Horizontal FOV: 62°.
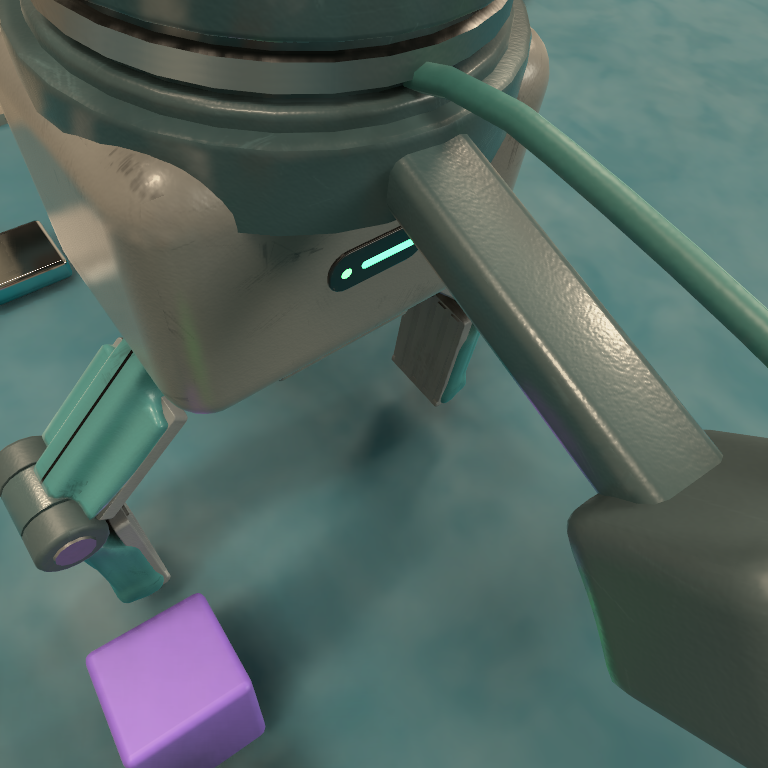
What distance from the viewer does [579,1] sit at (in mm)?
415

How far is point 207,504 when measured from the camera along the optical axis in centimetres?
20.3

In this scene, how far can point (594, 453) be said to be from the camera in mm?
66

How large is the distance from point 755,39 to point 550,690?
42.9 cm

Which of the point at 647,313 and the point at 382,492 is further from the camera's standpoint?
the point at 647,313

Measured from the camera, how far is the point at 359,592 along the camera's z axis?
19.3 cm

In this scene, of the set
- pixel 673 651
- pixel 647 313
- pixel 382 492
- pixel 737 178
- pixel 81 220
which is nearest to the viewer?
pixel 673 651

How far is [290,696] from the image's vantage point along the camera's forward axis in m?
0.175

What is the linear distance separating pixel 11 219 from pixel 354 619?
8.30 inches

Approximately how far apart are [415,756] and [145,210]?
0.523ft

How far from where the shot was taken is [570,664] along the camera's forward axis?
18.8 cm

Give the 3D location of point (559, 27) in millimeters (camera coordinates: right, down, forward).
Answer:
(108, -219, 393)

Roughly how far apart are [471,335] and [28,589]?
14.7 centimetres

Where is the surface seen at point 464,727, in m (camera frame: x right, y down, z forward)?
(0.022, 0.094, 0.176)

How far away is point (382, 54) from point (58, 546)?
10.9 centimetres

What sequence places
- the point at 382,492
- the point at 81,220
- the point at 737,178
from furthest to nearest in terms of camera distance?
1. the point at 737,178
2. the point at 382,492
3. the point at 81,220

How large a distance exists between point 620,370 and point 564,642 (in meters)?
0.149

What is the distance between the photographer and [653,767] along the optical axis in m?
0.175

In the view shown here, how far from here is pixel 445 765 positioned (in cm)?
17.0

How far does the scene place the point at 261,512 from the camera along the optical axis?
0.667 feet

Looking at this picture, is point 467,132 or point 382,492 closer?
point 467,132

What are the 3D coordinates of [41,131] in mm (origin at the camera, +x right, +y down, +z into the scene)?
(-42, -31, 78)

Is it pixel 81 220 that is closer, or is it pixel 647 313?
pixel 81 220
